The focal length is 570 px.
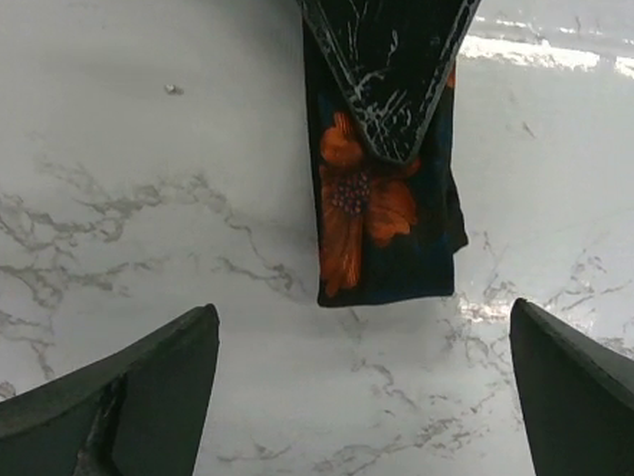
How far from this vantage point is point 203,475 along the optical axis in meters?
0.196

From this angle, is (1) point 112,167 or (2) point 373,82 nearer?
(2) point 373,82

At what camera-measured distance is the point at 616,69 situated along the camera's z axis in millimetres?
172

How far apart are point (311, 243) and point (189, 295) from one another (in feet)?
0.141

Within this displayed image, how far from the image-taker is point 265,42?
0.571 ft

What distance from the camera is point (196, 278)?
0.186 meters

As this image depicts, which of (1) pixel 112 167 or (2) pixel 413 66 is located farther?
(1) pixel 112 167

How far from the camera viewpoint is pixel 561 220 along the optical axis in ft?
0.591

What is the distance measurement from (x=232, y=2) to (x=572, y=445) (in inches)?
5.90

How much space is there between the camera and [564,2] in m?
0.170

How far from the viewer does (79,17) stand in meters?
0.175

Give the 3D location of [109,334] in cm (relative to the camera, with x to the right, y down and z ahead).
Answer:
(-6.7, 3.1, 18.9)

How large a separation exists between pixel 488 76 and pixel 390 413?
116mm

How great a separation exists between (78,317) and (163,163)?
0.057 meters

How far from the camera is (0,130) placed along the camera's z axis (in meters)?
0.180

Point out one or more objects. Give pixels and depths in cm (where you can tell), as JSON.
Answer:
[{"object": "marble table", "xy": [75, 189], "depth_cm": 18.2}, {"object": "tie", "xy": [383, 209]}]

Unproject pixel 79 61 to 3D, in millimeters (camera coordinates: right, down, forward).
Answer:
(-71, -53, 177)
